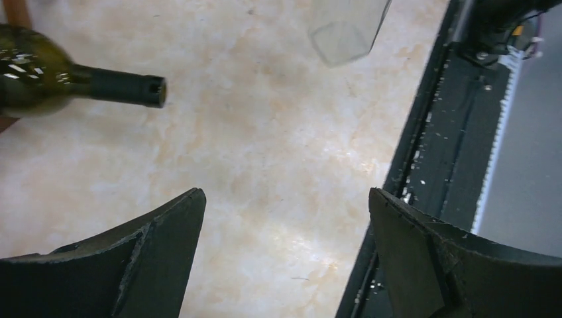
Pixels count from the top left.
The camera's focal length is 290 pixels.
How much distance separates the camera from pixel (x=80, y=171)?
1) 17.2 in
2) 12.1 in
2
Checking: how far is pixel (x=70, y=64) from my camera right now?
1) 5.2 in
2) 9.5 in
2
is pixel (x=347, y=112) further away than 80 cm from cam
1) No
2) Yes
1
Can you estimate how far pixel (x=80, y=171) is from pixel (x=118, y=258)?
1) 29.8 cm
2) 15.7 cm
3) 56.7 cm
1
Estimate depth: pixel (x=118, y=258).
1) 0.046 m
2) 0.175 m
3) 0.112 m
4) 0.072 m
4
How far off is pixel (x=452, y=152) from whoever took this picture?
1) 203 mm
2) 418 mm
2
